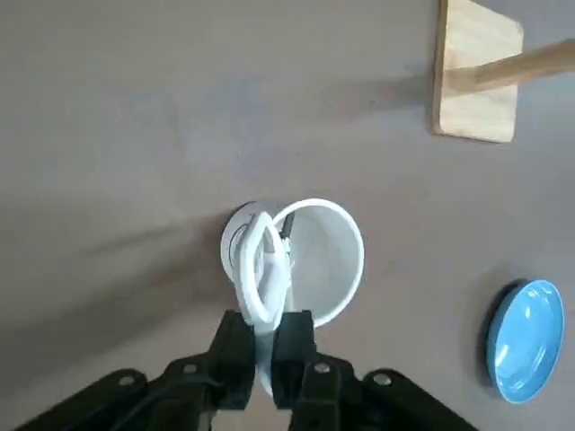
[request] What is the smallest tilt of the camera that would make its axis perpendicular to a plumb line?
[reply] Approx. 61 deg.
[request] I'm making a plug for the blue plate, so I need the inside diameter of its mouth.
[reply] Approx. 18.8 centimetres.
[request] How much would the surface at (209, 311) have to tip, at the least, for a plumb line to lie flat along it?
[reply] Approx. 90 deg.
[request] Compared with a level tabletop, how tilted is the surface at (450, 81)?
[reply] Approx. 2 deg.
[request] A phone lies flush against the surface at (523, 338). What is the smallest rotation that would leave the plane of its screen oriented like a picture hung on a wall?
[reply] Approx. 88 deg.
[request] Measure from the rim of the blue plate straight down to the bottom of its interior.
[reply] Approx. 1.7 centimetres.
